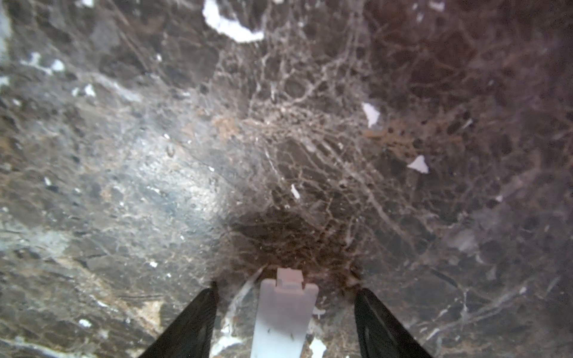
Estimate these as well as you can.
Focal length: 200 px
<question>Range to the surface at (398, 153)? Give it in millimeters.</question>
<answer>80 millimeters from the camera.</answer>
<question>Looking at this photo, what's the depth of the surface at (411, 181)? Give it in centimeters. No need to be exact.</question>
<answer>I'd estimate 8 centimeters.</answer>
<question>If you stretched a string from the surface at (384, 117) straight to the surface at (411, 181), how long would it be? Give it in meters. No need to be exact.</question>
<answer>I'd say 0.03 meters.</answer>
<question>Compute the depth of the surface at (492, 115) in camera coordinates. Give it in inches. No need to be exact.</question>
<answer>Close to 3 inches.</answer>
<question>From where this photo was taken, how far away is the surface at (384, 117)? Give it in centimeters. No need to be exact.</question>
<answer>It's about 8 centimeters away.</answer>
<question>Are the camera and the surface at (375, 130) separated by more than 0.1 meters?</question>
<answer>No.</answer>
